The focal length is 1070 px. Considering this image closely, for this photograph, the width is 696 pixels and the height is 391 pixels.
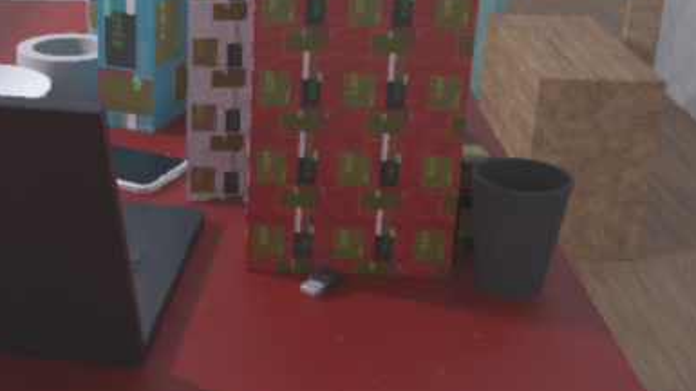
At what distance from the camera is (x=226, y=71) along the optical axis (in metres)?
0.824

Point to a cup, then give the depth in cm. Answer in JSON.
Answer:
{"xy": [516, 223], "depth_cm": 72.3}

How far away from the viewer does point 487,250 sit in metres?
0.743

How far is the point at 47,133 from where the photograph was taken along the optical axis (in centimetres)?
49.3

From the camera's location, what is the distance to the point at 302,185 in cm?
73.6

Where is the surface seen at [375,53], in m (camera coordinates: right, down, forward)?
(0.018, -0.092, 0.703)

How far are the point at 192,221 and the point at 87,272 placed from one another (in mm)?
234

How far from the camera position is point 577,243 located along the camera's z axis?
105.40 inches

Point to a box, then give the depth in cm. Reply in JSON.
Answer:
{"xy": [357, 118], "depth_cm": 72.0}

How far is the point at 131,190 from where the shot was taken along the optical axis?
871 millimetres

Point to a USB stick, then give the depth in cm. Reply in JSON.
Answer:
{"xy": [322, 281], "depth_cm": 73.6}

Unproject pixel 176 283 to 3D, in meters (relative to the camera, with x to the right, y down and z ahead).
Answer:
(-0.115, 0.060, 0.717)

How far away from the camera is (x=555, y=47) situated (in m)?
2.751

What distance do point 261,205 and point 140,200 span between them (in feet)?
0.534

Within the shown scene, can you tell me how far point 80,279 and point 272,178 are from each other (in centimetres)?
19.3

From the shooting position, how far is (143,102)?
3.270ft
